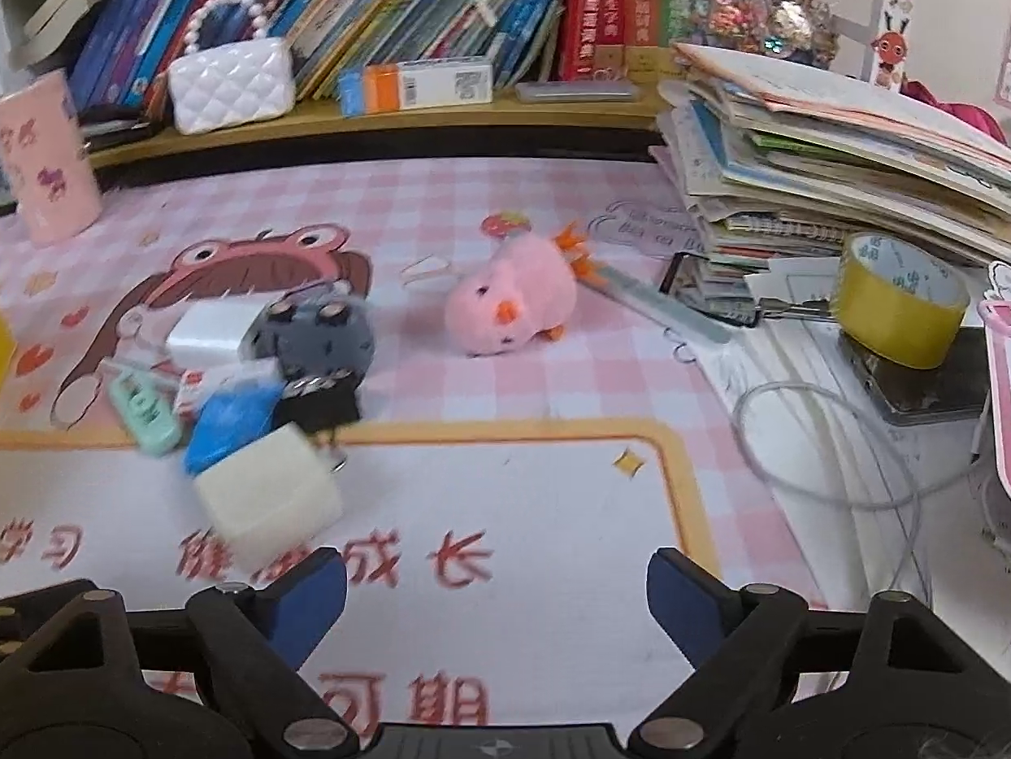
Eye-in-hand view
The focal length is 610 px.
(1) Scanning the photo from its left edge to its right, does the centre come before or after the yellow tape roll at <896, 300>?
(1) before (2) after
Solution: 1
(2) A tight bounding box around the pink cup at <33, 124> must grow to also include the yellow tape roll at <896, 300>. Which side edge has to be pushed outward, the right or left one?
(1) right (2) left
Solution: 1
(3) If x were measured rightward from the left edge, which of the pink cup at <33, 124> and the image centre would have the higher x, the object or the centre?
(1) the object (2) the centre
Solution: 2
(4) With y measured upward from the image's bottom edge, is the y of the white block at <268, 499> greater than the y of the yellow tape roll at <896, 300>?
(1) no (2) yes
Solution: 1
